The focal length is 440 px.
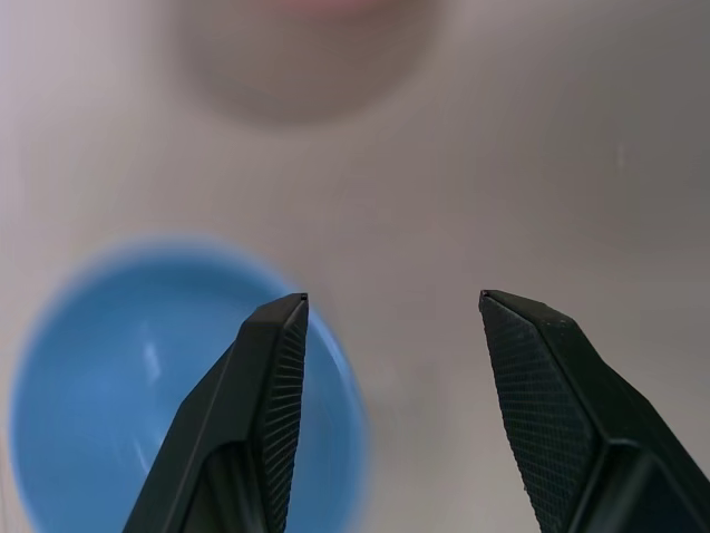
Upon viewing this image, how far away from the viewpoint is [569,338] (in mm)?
71

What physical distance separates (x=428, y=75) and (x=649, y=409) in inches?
6.28

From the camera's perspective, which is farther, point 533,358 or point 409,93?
point 409,93

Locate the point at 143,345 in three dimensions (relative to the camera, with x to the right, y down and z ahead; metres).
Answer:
(-0.095, 0.035, 0.196)

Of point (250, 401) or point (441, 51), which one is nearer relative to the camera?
point (250, 401)

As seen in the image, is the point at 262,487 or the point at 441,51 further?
the point at 441,51

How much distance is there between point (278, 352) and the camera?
0.233 ft

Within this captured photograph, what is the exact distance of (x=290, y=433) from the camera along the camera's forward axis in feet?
0.249

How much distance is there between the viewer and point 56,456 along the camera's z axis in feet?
0.578

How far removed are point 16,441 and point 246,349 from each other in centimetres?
16.3

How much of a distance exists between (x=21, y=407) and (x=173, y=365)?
58 mm

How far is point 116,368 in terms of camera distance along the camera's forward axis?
193mm

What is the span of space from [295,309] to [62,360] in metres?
0.145

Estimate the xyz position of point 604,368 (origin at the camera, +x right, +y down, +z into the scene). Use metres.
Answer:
(0.037, 0.015, 0.065)

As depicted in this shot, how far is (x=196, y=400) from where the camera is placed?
6.5 cm

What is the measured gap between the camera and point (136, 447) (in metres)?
0.193

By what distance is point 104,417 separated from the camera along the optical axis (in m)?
0.190

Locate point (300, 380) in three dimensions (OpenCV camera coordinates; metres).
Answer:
(-0.011, 0.022, 0.085)

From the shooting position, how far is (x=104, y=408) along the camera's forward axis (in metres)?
0.191

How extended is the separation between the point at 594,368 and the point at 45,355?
0.636 feet
